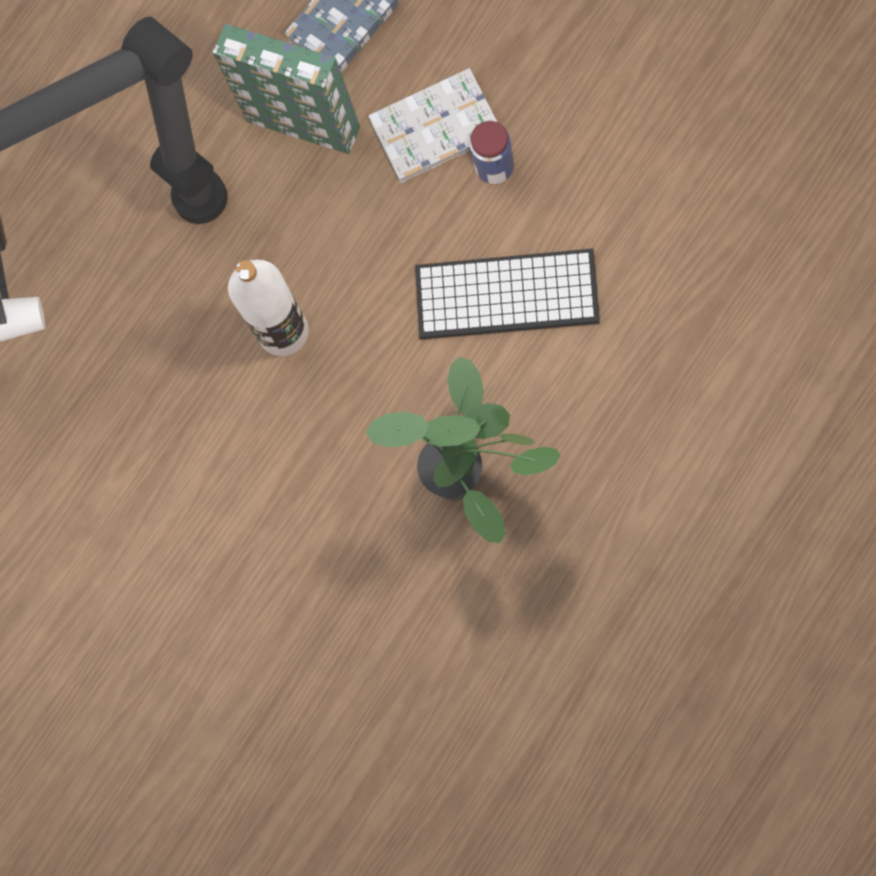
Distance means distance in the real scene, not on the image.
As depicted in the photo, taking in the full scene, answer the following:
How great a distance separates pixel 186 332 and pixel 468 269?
0.492m

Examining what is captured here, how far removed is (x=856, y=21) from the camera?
10.527ft

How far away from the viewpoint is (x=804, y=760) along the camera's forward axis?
291.2 cm

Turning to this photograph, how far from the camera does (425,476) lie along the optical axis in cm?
299.1

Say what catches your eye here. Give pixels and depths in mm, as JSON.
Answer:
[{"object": "book", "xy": [431, 124], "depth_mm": 3224}, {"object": "bottle", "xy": [268, 307], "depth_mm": 2940}]

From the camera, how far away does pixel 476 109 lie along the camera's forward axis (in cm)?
322.2

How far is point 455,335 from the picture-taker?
3137mm

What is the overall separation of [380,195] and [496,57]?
319mm

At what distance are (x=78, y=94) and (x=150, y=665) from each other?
3.024ft

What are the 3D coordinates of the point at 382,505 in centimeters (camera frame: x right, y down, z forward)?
(-9.1, 11.1, 308.4)

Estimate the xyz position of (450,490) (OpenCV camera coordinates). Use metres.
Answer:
(0.020, 0.083, 2.981)

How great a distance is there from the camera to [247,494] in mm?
3113

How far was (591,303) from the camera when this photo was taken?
3.115 m

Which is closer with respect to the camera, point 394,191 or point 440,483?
point 440,483

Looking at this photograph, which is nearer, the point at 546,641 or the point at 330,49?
the point at 546,641

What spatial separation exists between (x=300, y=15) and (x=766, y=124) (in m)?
0.830

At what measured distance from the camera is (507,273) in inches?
123.75

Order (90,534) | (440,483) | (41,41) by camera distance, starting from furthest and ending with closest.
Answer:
(41,41) → (90,534) → (440,483)
